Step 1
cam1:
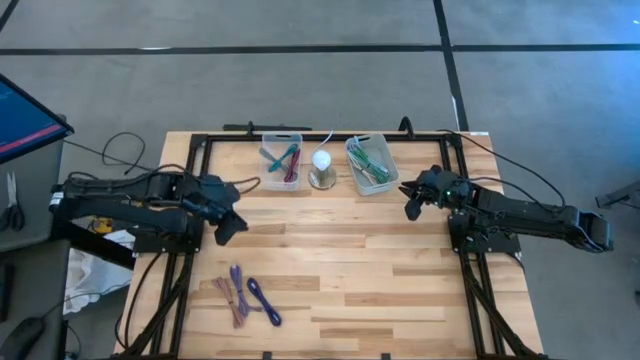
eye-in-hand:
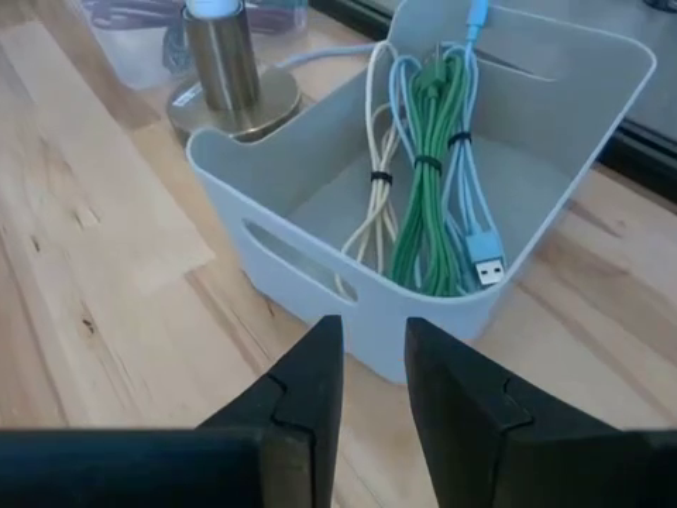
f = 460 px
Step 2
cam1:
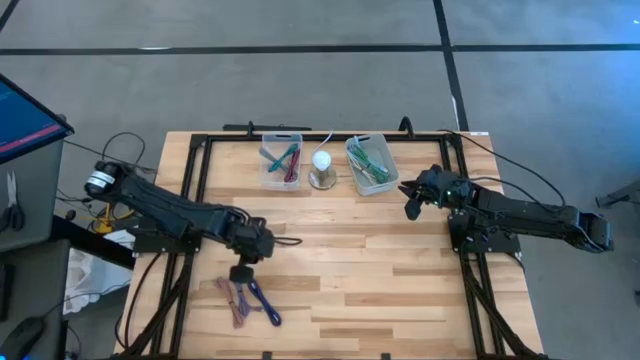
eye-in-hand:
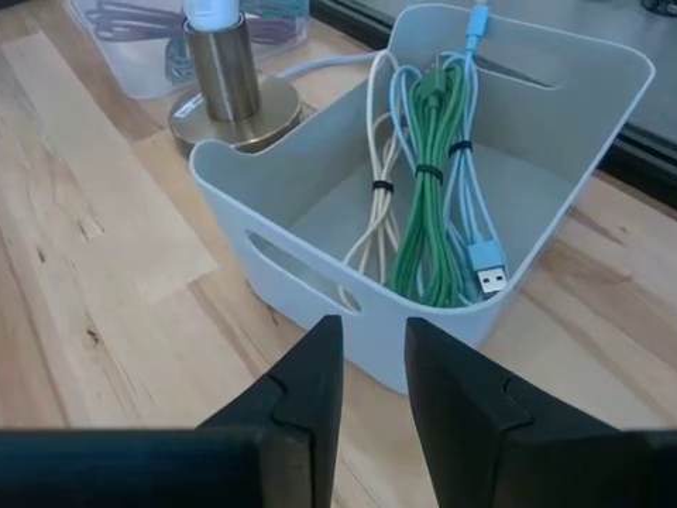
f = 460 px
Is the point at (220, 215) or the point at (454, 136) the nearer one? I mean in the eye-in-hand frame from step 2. The point at (220, 215).
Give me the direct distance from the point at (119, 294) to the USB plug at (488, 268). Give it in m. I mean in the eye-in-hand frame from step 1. About 0.188 m.
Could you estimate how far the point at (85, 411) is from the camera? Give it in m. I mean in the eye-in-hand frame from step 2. About 0.206 m.
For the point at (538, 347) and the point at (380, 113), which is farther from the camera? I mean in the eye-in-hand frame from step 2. The point at (380, 113).
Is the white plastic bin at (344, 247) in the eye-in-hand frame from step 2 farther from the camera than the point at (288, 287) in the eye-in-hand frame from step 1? Yes.
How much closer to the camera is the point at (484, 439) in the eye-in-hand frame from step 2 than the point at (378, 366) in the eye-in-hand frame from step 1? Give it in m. 0.136 m.
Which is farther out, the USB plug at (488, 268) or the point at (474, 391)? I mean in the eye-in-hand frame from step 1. The USB plug at (488, 268).
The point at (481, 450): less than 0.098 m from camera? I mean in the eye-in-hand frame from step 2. Yes.
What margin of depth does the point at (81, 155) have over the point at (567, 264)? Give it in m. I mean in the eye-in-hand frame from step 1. About 0.078 m.
